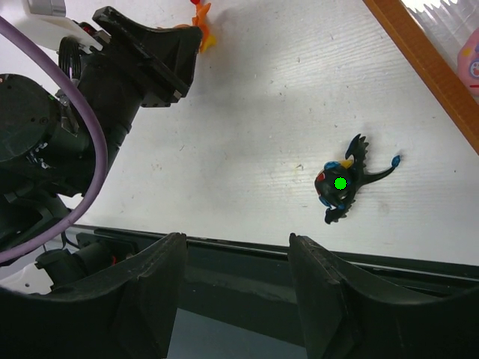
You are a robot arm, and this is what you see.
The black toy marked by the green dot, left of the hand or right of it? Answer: right
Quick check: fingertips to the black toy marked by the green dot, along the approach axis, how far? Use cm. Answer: 9.0
